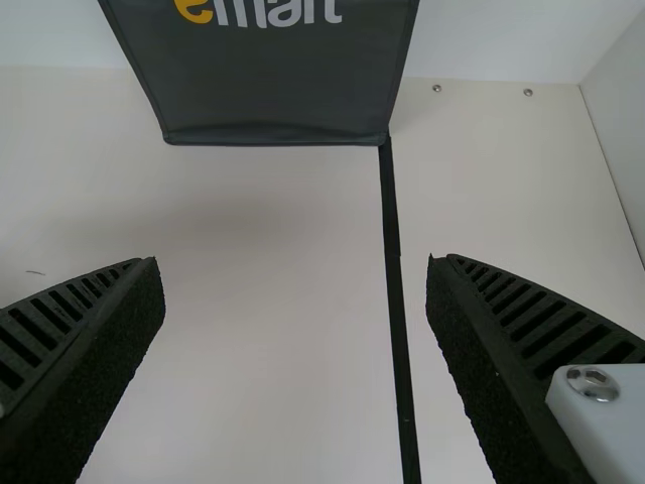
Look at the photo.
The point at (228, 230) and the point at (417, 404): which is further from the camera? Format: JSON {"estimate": "point at (228, 230)"}
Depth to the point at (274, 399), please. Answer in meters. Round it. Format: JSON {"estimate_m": 0.40}
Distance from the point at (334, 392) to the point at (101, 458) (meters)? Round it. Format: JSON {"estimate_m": 0.23}
